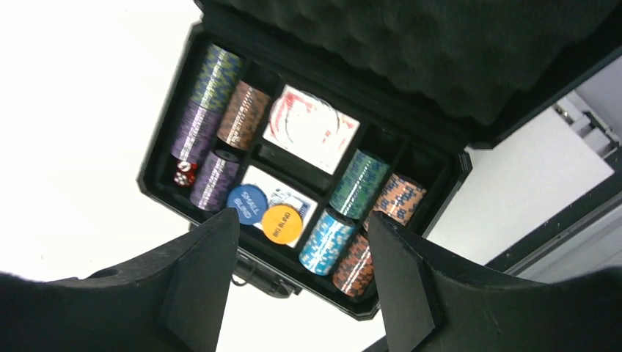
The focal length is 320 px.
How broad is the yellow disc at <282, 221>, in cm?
About 4.7 cm

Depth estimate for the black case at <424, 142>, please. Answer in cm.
About 31.6 cm

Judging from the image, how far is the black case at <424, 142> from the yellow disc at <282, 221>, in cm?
About 17.9 cm

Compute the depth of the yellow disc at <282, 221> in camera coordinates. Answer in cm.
About 37.3 cm

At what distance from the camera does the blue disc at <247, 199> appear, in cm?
About 37.8 cm

